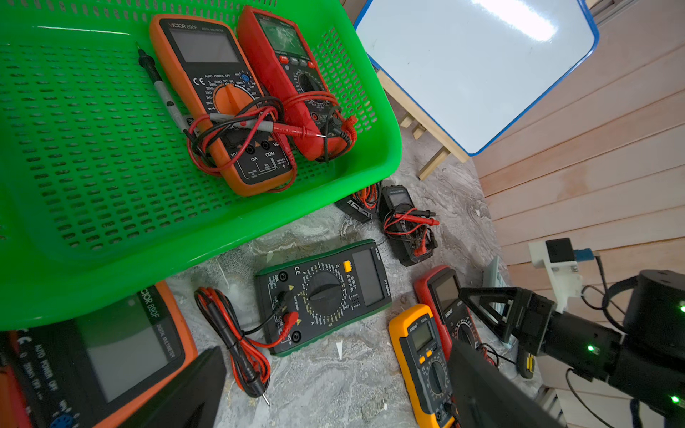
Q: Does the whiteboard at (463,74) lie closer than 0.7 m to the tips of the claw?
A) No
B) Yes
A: B
